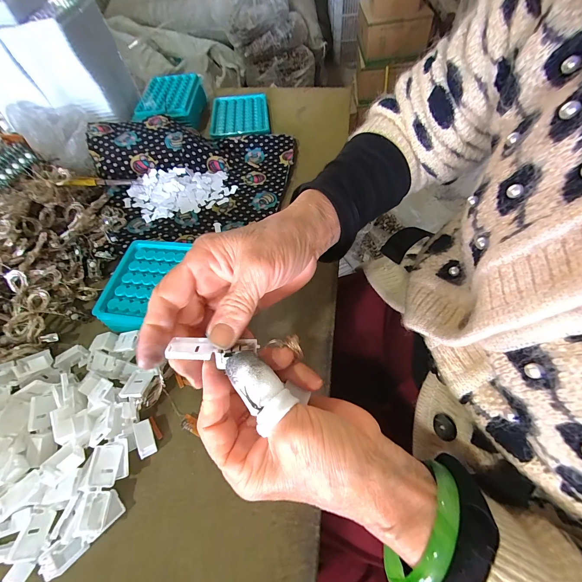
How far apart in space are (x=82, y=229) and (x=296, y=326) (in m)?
0.283

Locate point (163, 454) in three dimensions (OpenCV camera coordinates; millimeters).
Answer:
(-106, 135, 242)

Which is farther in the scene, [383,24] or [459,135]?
[383,24]

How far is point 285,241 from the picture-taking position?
19.4 cm

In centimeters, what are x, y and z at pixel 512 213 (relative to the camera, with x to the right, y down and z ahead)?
(12.9, -4.5, 17.1)

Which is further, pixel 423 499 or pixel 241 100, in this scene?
pixel 241 100

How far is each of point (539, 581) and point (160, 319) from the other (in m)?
0.253

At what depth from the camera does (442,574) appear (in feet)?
0.501

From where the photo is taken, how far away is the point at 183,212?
39.1 cm

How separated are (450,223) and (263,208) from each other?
0.219m

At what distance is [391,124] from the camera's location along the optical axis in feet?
0.951

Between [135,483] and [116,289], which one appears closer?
[135,483]

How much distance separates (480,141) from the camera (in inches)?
10.09

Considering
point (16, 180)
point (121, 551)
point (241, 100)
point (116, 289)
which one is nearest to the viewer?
point (121, 551)

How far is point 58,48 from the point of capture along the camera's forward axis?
38.7 cm

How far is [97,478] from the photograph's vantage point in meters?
0.217

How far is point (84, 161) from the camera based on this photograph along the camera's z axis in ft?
1.423

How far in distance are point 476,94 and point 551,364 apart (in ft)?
0.667

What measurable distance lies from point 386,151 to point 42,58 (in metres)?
0.479

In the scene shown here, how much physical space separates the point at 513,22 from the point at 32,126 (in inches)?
22.78

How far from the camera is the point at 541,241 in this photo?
15.0 centimetres

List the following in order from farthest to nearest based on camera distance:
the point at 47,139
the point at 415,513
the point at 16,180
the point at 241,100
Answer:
1. the point at 241,100
2. the point at 47,139
3. the point at 16,180
4. the point at 415,513

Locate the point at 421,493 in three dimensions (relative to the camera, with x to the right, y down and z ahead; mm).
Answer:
(75, 117, 169)
